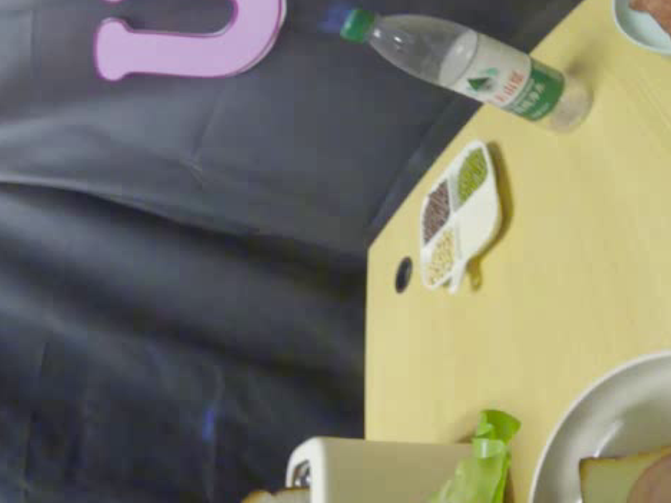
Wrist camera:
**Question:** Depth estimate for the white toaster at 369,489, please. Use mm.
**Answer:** 281 mm.

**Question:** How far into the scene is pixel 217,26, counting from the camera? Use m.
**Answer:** 0.606 m.

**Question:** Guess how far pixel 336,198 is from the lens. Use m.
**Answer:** 0.880 m.

